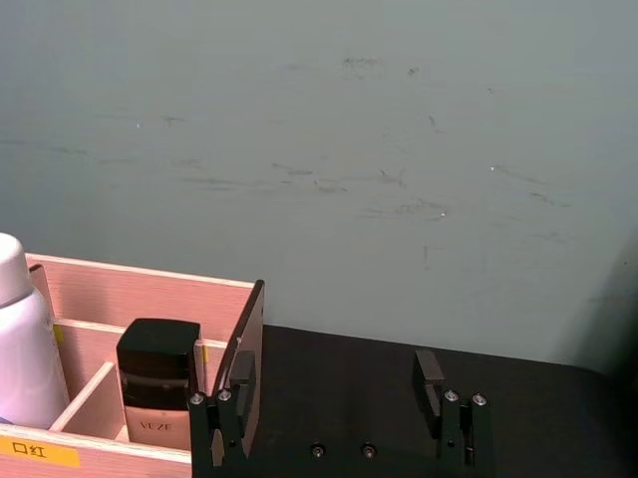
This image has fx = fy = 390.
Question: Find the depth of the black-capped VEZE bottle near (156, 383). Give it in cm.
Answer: About 20.2 centimeters

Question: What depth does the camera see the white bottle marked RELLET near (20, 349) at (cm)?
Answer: About 19.1 centimeters

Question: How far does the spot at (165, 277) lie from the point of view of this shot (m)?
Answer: About 0.278 meters

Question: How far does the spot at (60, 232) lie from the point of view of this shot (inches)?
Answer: About 17.6 inches

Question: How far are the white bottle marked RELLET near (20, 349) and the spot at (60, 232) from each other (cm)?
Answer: About 30.1 centimeters

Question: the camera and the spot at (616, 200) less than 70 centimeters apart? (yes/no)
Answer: Yes

